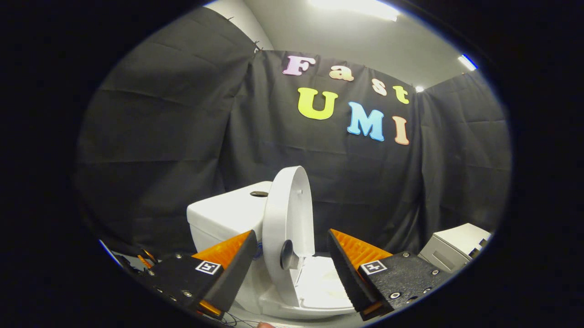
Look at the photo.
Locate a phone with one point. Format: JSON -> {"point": null}
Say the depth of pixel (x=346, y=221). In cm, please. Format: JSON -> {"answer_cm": 101.7}
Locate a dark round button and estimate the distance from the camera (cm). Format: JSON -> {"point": [259, 194], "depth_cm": 32.6}
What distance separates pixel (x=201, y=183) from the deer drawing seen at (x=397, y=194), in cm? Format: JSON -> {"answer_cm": null}
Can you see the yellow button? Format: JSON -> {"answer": false}
